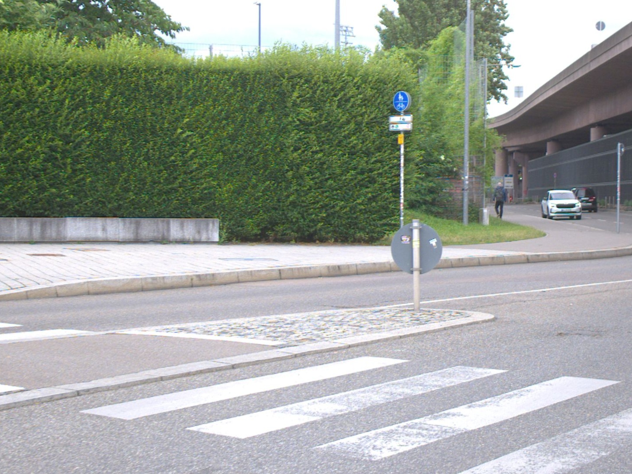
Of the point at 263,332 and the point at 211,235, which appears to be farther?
the point at 211,235

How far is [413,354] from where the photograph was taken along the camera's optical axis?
13.8 metres

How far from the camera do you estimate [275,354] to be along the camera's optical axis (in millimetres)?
13116

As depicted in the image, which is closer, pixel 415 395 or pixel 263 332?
pixel 415 395

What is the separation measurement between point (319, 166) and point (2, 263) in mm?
9667

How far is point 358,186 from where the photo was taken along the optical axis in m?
31.5

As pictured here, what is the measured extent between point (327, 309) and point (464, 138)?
1402 inches

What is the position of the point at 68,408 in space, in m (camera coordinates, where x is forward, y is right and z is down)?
(10.15, -1.67, 1.15)

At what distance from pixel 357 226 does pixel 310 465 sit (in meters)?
23.7

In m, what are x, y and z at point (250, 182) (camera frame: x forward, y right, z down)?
(30.64, -1.32, -1.10)

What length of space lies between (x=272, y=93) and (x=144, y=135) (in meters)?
2.84

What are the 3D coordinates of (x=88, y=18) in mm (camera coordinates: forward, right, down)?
(31730, -4810, -4587)

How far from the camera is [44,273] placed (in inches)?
848

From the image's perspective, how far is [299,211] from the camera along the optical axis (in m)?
31.1

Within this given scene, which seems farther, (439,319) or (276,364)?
(439,319)

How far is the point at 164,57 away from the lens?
3007cm

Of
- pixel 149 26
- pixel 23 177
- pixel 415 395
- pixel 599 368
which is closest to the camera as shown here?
pixel 415 395

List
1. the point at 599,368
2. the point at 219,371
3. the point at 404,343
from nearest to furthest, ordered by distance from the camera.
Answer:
1. the point at 219,371
2. the point at 599,368
3. the point at 404,343

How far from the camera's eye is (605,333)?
15915 mm

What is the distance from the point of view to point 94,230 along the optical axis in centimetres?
2923

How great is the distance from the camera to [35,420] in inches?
382

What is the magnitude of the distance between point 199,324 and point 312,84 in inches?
622

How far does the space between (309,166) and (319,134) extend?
2.31ft
